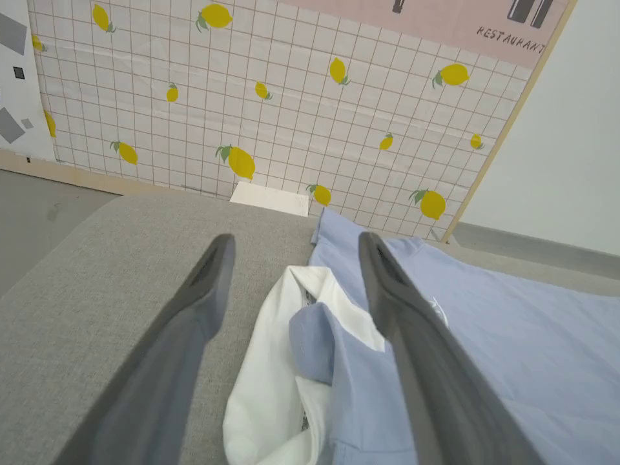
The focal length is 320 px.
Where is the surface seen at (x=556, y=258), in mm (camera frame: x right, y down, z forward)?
(869, 92, 1176)

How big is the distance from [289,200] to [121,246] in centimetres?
60.1

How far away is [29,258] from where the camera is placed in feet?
2.25

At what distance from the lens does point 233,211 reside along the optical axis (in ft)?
1.37

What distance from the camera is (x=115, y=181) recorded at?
2.973ft

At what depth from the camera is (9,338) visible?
218 mm

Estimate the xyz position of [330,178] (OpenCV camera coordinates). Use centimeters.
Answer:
(5.6, -15.5, 90.4)

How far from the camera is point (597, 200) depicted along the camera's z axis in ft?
3.73

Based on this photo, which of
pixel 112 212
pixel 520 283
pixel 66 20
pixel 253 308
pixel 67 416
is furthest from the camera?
pixel 66 20

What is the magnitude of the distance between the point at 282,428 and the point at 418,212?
0.84 metres

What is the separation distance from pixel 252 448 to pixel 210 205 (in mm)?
295

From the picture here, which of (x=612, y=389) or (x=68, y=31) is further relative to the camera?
(x=68, y=31)

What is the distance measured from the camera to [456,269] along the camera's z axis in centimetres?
41.4

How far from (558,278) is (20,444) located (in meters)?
0.60

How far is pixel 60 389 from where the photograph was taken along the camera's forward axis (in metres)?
0.20

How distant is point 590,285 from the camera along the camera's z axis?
0.47 m

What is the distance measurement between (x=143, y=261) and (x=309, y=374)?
197 millimetres

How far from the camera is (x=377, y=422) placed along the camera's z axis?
221 mm

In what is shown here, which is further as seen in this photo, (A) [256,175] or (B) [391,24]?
(A) [256,175]

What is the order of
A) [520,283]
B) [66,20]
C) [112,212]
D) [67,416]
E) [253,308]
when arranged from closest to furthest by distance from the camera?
1. [67,416]
2. [253,308]
3. [112,212]
4. [520,283]
5. [66,20]

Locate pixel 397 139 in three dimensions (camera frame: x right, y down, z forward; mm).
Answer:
(227, -244, 842)

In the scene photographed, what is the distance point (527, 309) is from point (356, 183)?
59.2 cm
